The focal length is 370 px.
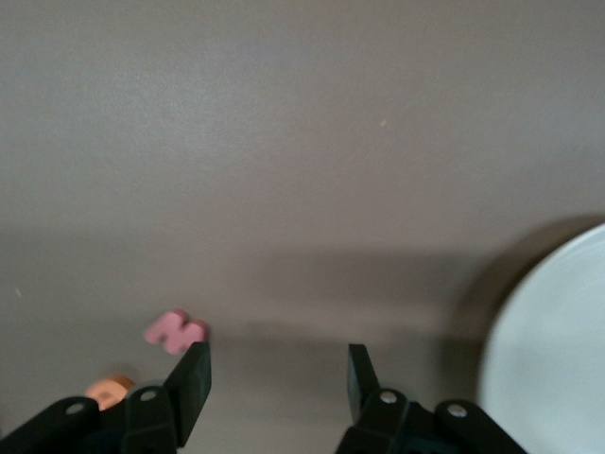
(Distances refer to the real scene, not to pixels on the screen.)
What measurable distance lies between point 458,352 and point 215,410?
6.13 inches

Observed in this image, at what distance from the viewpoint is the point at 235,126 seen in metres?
0.211

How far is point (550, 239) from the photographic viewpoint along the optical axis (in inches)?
8.42

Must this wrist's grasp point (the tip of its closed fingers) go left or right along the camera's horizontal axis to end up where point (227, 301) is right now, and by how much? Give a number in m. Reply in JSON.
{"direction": "left", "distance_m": 0.036}

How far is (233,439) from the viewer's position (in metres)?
0.231

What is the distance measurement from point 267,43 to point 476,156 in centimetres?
13.7

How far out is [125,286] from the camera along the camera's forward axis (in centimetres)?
22.1

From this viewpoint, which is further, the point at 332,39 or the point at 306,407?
the point at 306,407

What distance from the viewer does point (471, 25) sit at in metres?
0.203

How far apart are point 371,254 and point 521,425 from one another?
5.40 inches

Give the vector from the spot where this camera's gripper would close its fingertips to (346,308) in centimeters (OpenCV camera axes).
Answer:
(3.6, -1.1, 5.7)

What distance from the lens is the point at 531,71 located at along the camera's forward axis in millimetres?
205

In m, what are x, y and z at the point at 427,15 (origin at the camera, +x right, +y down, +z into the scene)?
(0.069, -0.119, 0.203)

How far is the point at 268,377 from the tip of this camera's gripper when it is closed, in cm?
7.1

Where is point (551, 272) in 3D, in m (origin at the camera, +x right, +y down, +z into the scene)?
(0.136, 0.024, 0.200)

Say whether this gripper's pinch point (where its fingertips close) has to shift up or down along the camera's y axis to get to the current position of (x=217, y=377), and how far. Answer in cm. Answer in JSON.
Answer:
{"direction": "down", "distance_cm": 3.3}

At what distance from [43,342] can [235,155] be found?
6.60 inches

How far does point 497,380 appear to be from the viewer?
0.684 feet

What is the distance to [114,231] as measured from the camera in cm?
21.8

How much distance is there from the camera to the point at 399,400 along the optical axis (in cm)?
11.1

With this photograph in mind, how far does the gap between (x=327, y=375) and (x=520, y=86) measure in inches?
8.02

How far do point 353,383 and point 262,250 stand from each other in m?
0.104

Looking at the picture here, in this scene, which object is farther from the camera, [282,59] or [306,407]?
[306,407]

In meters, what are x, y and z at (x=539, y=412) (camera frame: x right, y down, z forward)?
(0.141, 0.111, 0.218)
